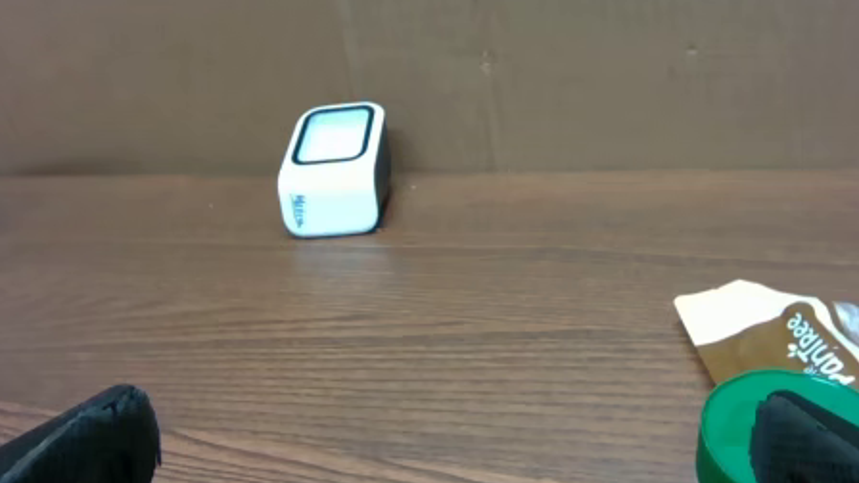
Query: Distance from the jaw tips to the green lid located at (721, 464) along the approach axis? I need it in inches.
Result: That'd be 2.9 in.
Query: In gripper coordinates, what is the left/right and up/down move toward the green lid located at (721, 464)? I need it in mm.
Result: Move 85 mm right and 93 mm down.
